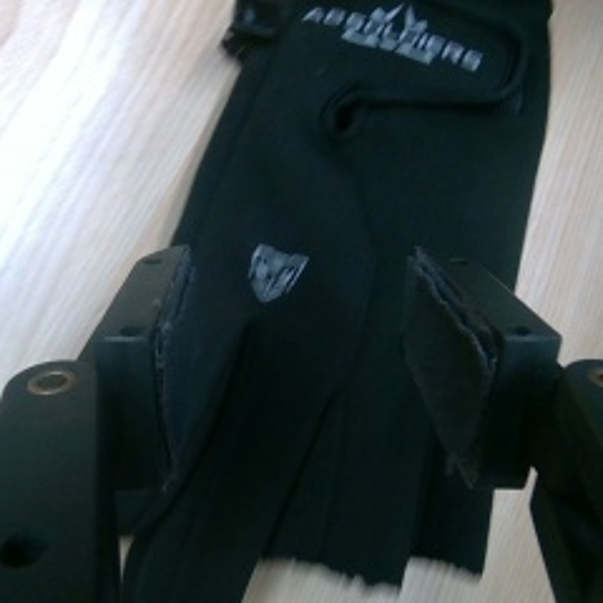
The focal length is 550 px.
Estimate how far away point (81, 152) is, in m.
0.169
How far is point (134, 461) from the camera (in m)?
0.082
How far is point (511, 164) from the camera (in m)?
0.163
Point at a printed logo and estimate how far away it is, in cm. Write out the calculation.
Position in the image: (275, 270)
Opposite edges: (266, 303), (281, 253)
Size in pixels = √((281 - 266)² + (303 - 253)²) = 52 px
True size ≈ 1.5 cm
Distance = focal length × true size / size in pixels = 550 × 1.5 / 52 = 15.9 cm
